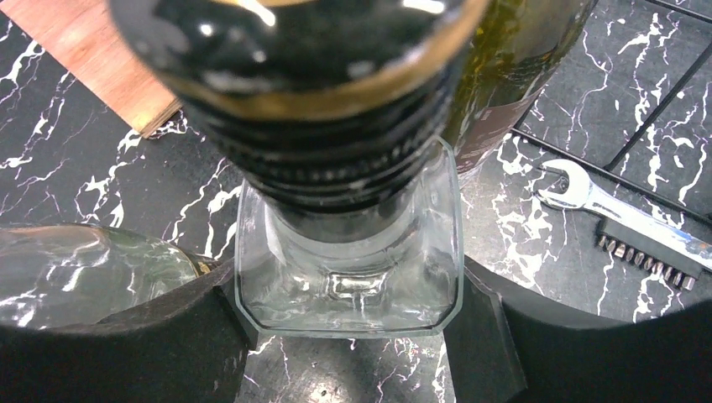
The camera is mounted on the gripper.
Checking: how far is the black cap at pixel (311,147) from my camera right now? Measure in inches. 2.1 in or so.
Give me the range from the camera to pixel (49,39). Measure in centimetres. It's roughly 34.8 cm from the lens.
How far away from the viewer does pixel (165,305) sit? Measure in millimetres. About 84 mm from the camera.
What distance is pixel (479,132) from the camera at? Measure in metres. Roughly 0.172 m from the viewpoint.
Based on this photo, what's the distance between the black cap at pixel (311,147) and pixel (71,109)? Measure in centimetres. approx 39.7 cm
